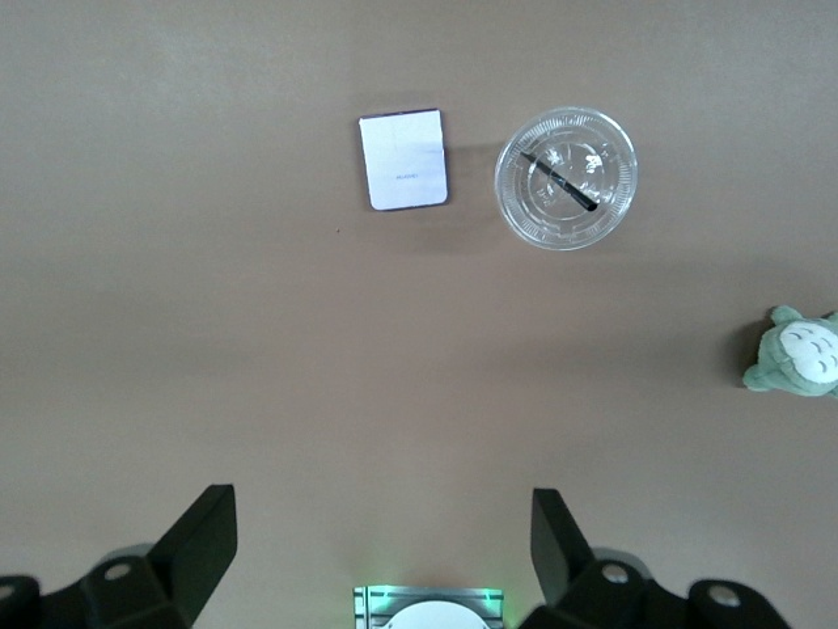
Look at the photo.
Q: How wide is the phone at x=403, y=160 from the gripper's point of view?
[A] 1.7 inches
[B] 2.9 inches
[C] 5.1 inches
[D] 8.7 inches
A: B
